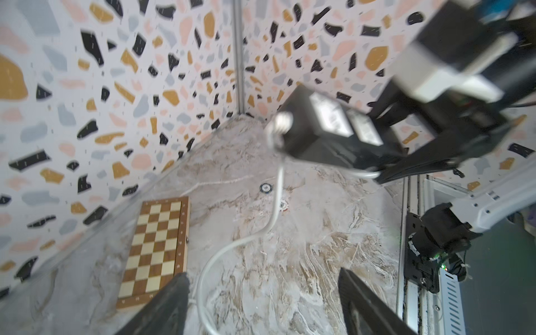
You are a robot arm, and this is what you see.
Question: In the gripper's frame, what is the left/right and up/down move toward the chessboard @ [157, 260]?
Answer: You'd move 243 millimetres to the left and 266 millimetres down.

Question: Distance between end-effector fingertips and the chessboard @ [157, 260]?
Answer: That's about 430 millimetres.

